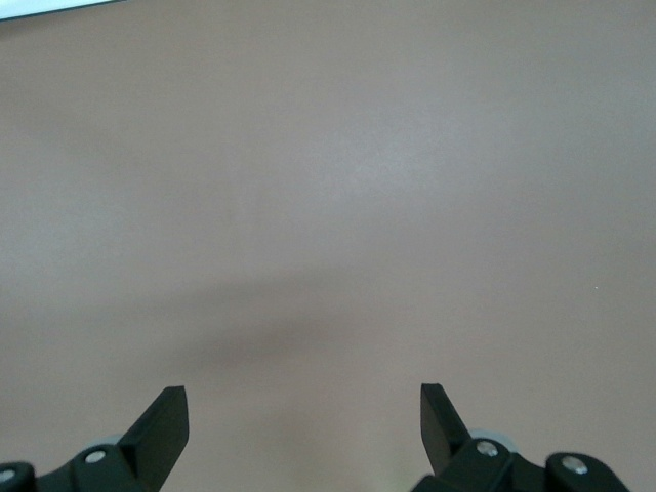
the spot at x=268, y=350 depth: 26.9 inches.
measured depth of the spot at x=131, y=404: 27.4 inches.
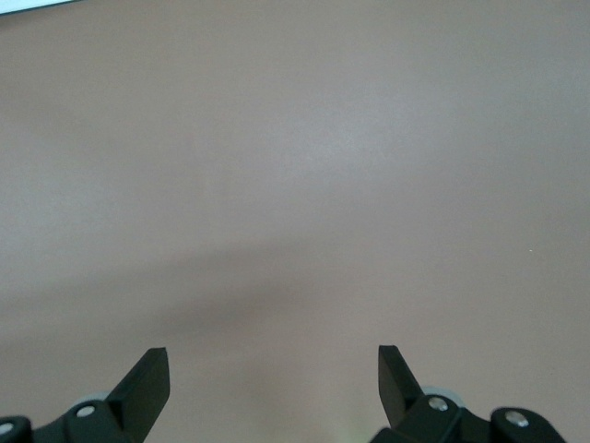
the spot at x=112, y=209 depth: 26.1 inches.
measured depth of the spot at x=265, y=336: 27.0 inches.
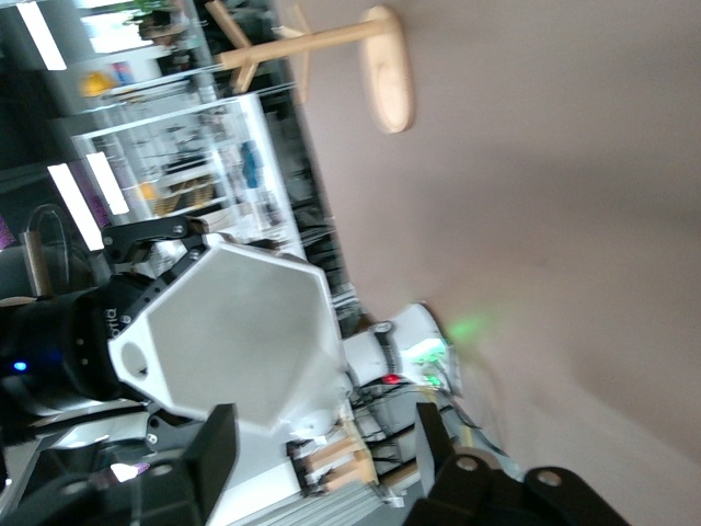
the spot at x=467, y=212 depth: 28.6 inches.
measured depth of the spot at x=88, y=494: 4.0 inches.
